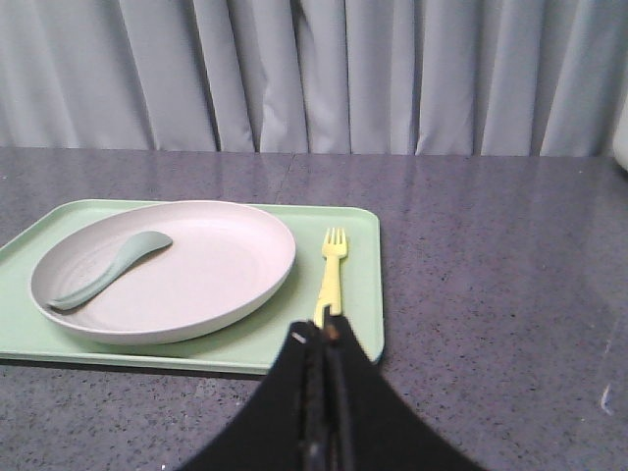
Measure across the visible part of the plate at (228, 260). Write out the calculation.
Real span ≈ 21.6 cm
Edges: (35, 303), (294, 243)
Apparent span = √((294 - 35)² + (303 - 243)²) = 266 px
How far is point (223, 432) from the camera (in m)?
0.071
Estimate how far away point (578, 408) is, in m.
0.311
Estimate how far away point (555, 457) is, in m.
0.281
